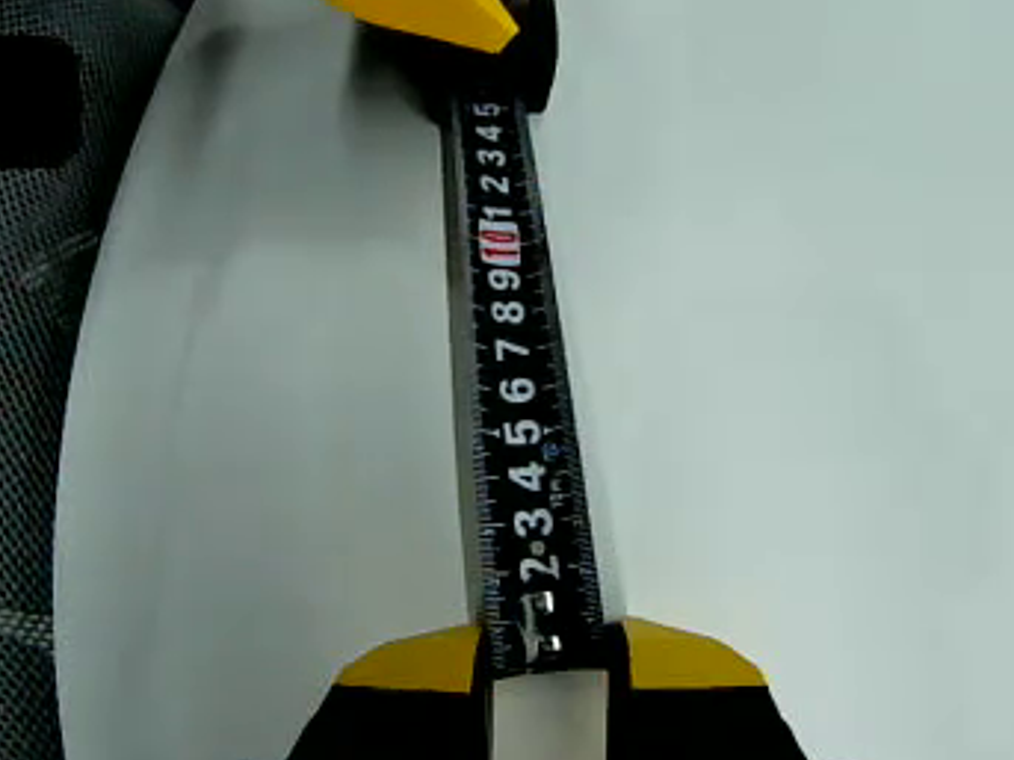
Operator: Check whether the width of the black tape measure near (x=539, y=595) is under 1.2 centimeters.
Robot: Nope
